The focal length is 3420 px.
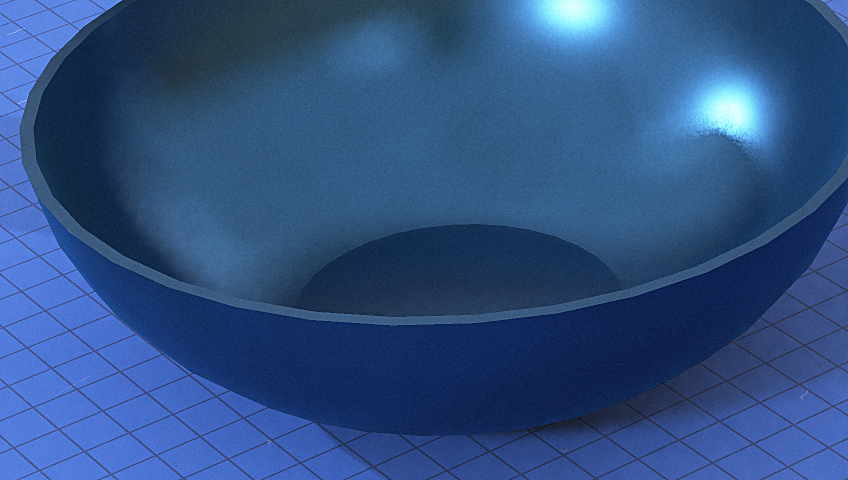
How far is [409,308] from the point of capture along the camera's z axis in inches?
30.08

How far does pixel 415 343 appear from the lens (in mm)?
661

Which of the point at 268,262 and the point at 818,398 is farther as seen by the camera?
the point at 268,262

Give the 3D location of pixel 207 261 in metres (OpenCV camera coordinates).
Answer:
(-0.049, 0.005, 0.772)

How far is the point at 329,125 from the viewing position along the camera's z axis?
2.651ft

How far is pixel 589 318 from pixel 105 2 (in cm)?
28.8

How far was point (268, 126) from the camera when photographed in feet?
2.63

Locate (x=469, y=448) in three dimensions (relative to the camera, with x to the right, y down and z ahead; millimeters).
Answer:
(10, 44, 722)

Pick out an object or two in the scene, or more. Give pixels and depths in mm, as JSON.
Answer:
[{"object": "bowl", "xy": [442, 193], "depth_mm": 804}]

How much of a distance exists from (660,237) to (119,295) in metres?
0.14

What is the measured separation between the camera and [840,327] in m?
0.76

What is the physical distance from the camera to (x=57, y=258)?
799 mm

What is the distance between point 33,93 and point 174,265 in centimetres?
5.1

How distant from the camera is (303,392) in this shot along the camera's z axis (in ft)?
2.24

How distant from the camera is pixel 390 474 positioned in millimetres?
715

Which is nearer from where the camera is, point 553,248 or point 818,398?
point 818,398

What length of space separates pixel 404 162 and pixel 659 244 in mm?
68
